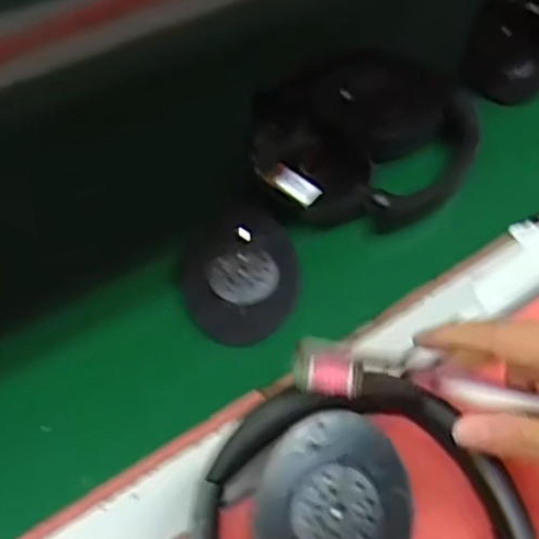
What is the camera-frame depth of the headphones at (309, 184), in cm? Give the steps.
Edges: (187, 312), (468, 98)
Physical span across the line of sight: about 23.4 cm
Apparent span = sqrt((468 - 187)^2 + (312 - 98)^2) = 353 px
Focal length: about 710 px
Depth = focal length * physical span / apparent span = 710 * 23.4 / 353 = 47.1 cm
